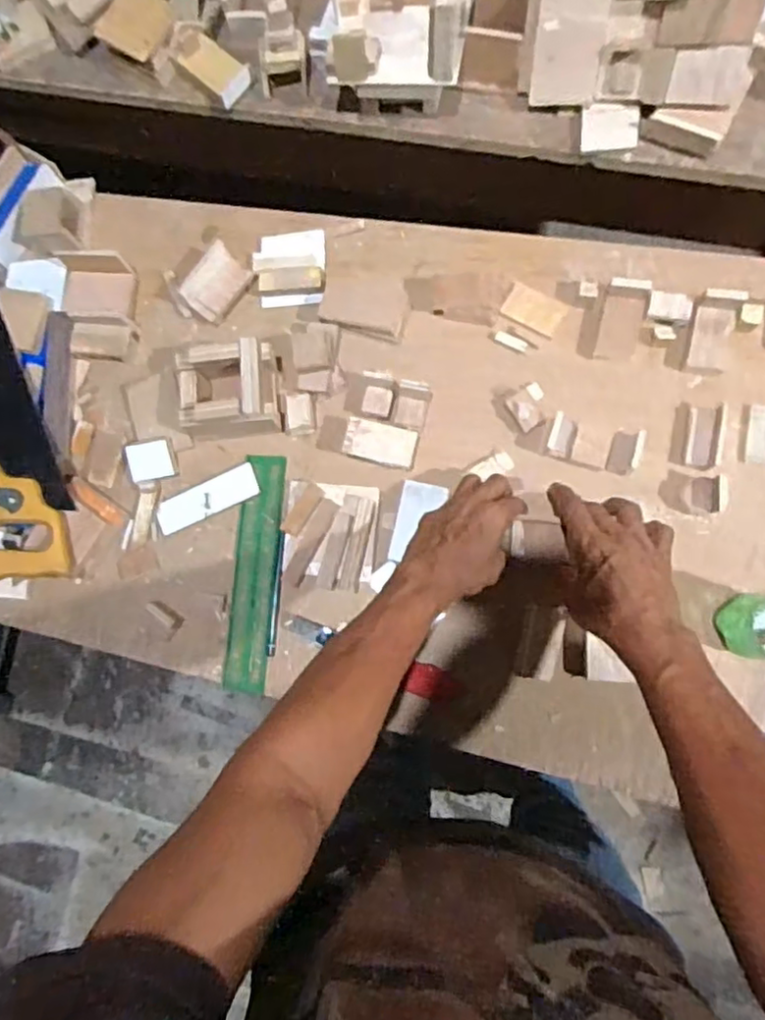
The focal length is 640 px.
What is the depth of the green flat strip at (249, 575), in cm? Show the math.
Opposite edges: (269, 456), (245, 693)
True size ≈ 26.0 cm
Size in the image = √((269 − 245)² + (693 − 456)²) = 238 px
Depth = focal length × true size / size in the image = 640 × 26.0 / 238 = 69.9 cm
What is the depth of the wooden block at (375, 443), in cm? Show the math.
Opposite edges: (343, 435), (415, 452)
True size ≈ 7.7 cm
Size in the image = √((415 − 343)² + (452 − 435)²) = 74 px
Depth = focal length × true size / size in the image = 640 × 7.7 / 74 = 66.6 cm
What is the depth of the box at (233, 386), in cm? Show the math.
Opposite edges: (175, 384), (277, 384)
True size ≈ 10.9 cm
Size in the image = 277 − 175 = 102 px
Depth = focal length × true size / size in the image = 640 × 10.9 / 102 = 68.4 cm
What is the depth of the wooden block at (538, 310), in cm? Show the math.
Opposite edges: (505, 298), (561, 324)
True size ≈ 6.3 cm
Size in the image = √((561 − 505)² + (324 − 298)²) = 62 px
Depth = focal length × true size / size in the image = 640 × 6.3 / 62 = 65.0 cm
